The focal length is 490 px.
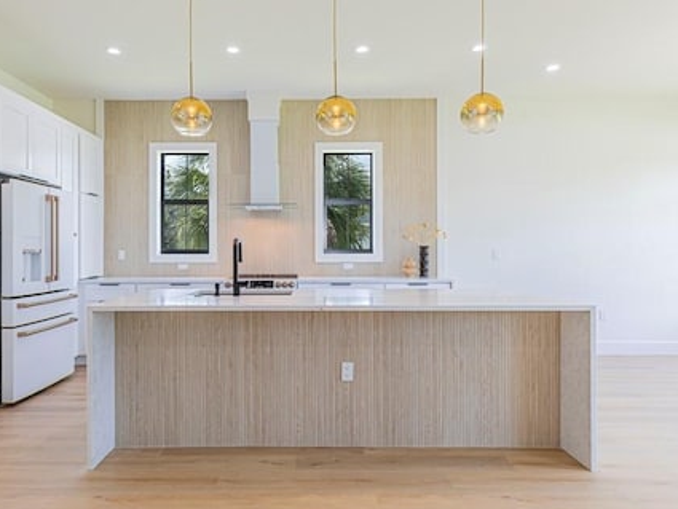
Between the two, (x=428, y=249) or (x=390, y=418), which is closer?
(x=390, y=418)

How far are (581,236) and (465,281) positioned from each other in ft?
4.63

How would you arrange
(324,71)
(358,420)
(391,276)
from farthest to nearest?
(391,276) → (324,71) → (358,420)

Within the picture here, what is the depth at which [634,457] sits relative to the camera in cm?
290

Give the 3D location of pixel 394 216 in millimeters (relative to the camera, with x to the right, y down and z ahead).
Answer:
(617, -438, 5645)

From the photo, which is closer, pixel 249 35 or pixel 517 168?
pixel 249 35

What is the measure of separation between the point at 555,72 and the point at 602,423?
3.23m

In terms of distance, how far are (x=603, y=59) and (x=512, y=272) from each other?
7.60 feet

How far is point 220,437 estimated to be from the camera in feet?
9.52

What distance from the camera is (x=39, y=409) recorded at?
3.49 m

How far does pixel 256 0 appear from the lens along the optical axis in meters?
3.25

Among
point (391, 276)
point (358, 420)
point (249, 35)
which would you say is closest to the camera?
point (358, 420)

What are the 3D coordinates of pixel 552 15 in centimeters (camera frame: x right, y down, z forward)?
(152, -172, 365)

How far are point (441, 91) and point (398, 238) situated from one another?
1.66 metres

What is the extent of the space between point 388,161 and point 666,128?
313cm

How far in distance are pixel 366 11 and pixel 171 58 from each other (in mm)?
1808

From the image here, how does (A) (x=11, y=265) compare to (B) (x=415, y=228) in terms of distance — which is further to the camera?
(B) (x=415, y=228)

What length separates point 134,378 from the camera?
285 centimetres

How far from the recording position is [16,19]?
338cm

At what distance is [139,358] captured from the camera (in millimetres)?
2852

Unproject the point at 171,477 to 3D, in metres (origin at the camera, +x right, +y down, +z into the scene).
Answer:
(-0.87, 1.16, 2.47)

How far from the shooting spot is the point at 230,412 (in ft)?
9.55

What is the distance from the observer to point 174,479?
2456mm
